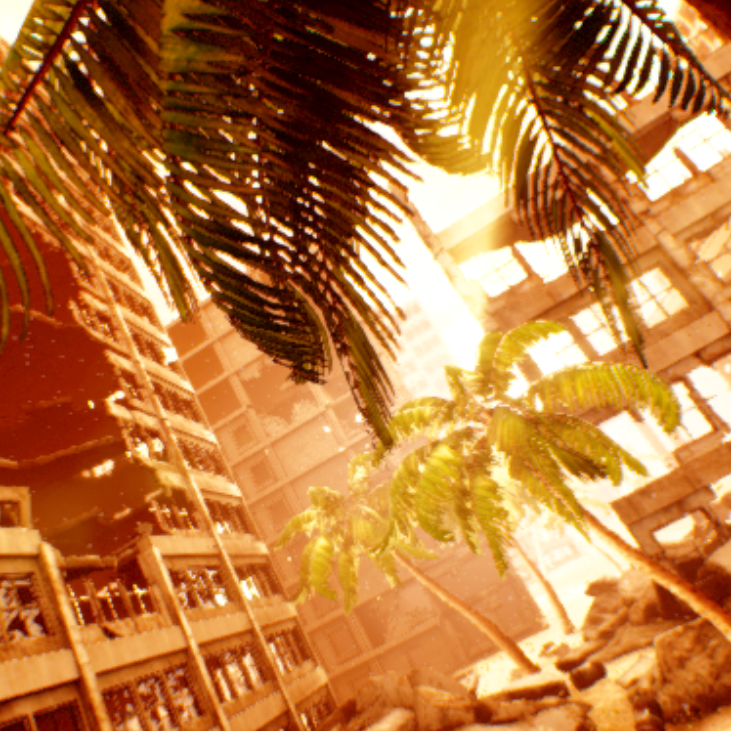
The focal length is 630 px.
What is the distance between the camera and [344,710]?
1918 cm

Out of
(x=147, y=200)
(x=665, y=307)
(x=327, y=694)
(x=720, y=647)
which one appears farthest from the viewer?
(x=665, y=307)

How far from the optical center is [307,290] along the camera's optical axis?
152 inches

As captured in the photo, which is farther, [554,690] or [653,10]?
[554,690]

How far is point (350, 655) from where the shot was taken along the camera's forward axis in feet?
126

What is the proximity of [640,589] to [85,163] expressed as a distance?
75.4ft

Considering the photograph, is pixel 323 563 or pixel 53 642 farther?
pixel 323 563

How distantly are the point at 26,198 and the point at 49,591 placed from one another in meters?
14.1

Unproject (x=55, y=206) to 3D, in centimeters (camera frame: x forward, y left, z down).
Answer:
(226, 116, -59)

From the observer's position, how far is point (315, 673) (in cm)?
2508

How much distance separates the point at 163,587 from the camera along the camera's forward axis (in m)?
18.1

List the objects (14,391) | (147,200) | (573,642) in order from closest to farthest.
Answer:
(147,200) → (573,642) → (14,391)

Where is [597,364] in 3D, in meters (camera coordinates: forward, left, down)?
(12.23, -4.21, 0.05)

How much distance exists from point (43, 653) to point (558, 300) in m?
15.8

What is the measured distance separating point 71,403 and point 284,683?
1450 centimetres

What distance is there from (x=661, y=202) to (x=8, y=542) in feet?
62.6

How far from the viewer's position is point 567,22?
2.32 m

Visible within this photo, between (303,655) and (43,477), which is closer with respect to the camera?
(43,477)

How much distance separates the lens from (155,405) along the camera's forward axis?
2556 centimetres

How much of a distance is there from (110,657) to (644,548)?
13526mm

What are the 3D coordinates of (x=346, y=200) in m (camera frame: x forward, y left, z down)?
(3.71, 0.13, -0.93)

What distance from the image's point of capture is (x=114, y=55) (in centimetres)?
244

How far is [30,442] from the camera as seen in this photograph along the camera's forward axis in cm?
2737
